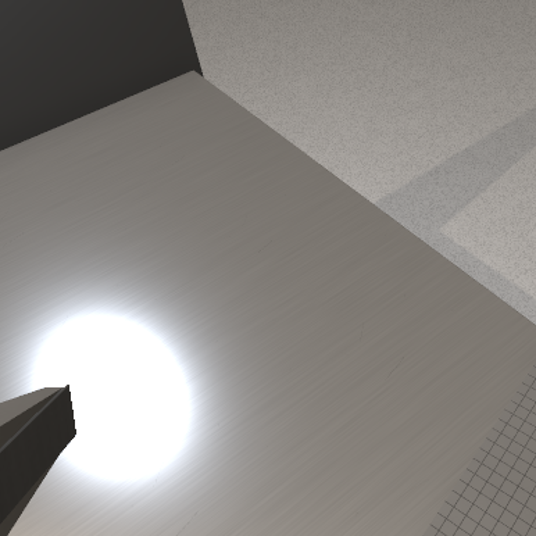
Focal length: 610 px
Measure how far the spot at (129, 492) is from the gripper's fingertips. In mm, please.

Approximately 379 mm

How far forward along the tool axis does the spot at (46, 528) sit relative to the gripper's fingertips? In mm, please.

Approximately 240 mm

In the image from the wrist camera, what shift lines the gripper up on the spot at (46, 528)? In mm, please.

Left by 220 mm and down by 233 mm

